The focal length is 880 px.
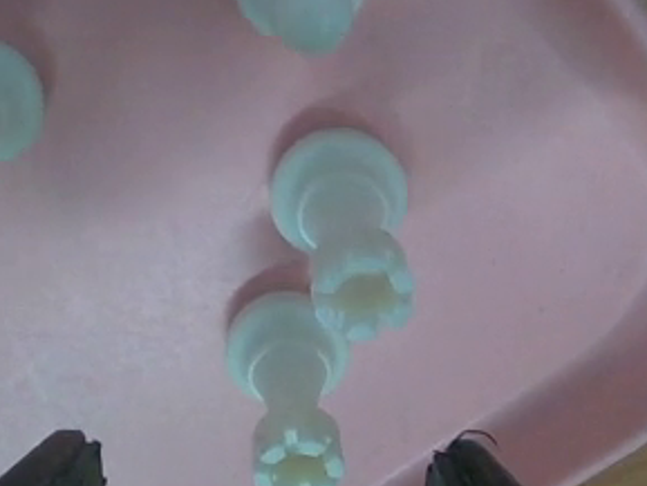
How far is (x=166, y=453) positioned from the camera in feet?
0.46

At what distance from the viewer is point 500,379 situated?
138 mm

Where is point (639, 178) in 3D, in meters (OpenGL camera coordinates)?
(0.043, 0.009, -0.122)

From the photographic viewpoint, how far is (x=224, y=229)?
0.12 metres

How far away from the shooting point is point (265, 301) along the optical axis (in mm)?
125

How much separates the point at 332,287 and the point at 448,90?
33mm

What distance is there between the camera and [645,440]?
129 mm

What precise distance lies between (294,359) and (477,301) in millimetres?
29

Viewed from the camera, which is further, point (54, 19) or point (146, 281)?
point (146, 281)

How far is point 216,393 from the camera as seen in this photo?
13.5cm

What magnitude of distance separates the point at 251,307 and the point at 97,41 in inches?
1.70

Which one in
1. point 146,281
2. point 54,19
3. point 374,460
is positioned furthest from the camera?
point 374,460

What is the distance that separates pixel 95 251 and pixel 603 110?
0.231 feet

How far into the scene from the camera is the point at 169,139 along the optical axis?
0.368 feet

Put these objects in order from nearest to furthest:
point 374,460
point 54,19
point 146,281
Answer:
1. point 54,19
2. point 146,281
3. point 374,460

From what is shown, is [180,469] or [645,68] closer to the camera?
[645,68]

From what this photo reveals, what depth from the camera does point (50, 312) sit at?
4.89 inches

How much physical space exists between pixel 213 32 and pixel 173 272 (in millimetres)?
35

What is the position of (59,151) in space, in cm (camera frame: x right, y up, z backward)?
(-3.4, 1.2, -11.2)

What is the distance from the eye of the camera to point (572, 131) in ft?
0.38

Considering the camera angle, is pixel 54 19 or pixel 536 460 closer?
pixel 54 19

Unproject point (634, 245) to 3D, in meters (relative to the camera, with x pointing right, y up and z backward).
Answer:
(0.044, 0.000, -0.127)
